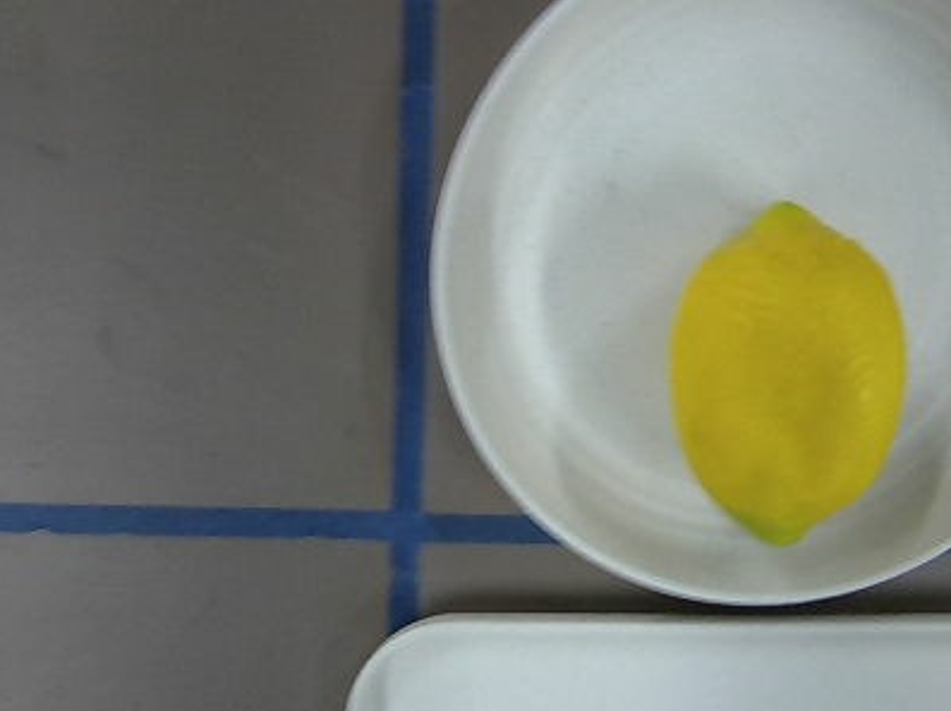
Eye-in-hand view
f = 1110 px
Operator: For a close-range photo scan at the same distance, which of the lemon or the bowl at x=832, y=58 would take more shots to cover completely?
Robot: the bowl
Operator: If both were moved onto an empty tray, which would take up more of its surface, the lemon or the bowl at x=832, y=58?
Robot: the bowl
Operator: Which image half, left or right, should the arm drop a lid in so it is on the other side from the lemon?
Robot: left
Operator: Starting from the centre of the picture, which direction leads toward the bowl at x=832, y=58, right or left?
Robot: right
